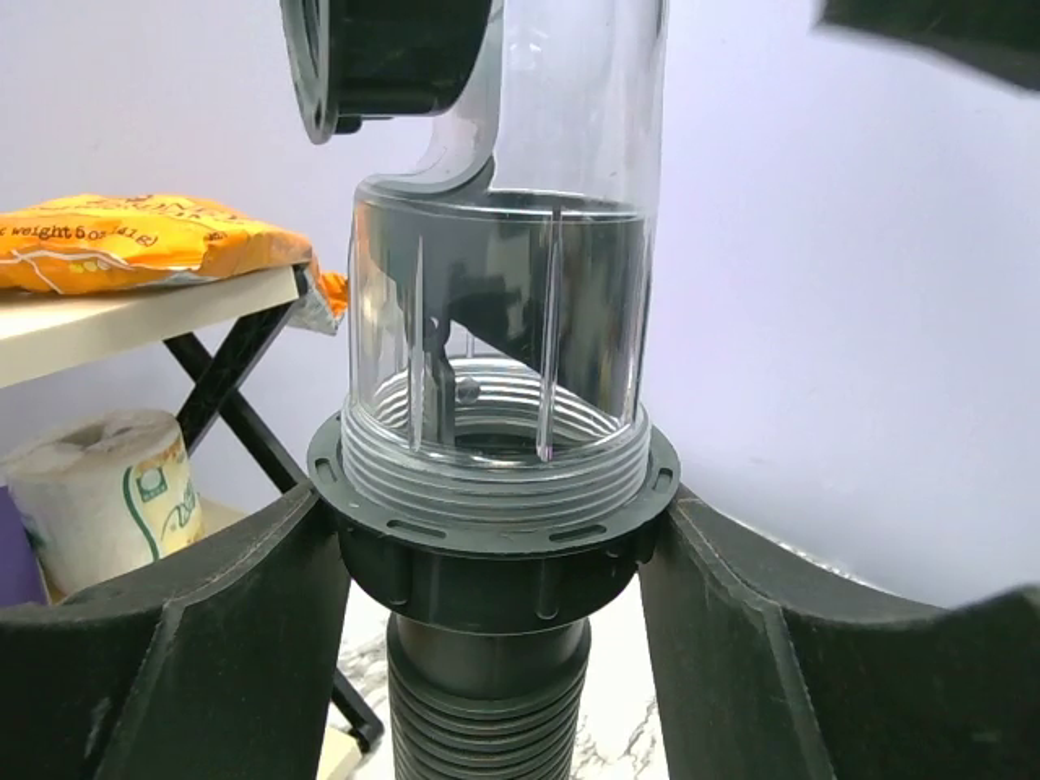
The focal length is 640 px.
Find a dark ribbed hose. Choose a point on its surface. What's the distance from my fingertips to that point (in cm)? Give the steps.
Where the fingertips would meet: at (497, 478), depth ~ 14.9 cm
Dark ribbed hose: at (481, 706), depth ~ 12.1 cm
Ahead = object depth - fingertip depth = 12.1 - 14.9 = -2.8 cm
Right of the fingertips ~ -0.2 cm
Down from the fingertips ~ 4.0 cm
Straight-line distance = sqrt(ahead**2 + right**2 + down**2) = sqrt((-2.8)**2 + (-0.2)**2 + 4.0**2) = 4.9 cm
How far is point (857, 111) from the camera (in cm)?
70.8
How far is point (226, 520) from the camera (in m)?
0.494
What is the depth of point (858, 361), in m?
0.778
